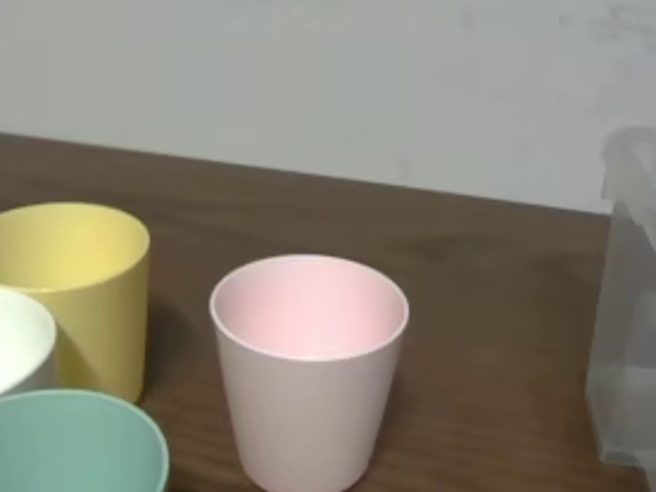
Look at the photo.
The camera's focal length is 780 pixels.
**The pink cup at (307, 312) remains still. In the picture, must the green cup at (34, 476) travel down or up to get to it?**
up

**Quick check: is the pink cup at (307, 312) more than 120 mm wide? True or false?**
false

**Would a person carrying the pink cup at (307, 312) over to the green cup at (34, 476) have to move it toward the right or the left side of the photo?**
left

